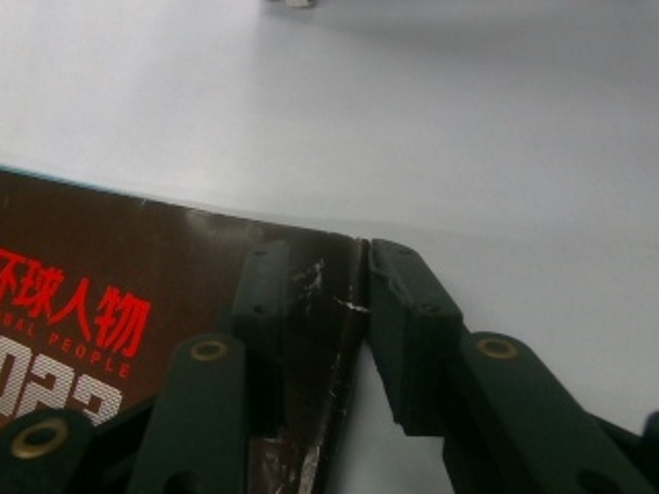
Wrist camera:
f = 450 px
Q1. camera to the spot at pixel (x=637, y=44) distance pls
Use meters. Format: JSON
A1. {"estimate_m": 0.108}

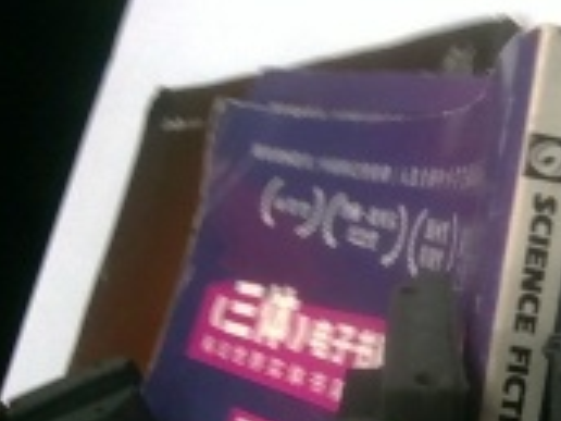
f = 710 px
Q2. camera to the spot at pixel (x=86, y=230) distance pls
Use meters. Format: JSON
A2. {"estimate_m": 0.392}

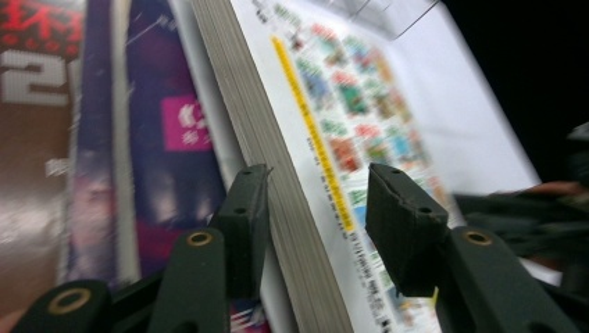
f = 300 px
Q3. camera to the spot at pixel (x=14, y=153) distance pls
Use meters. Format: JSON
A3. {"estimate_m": 0.102}

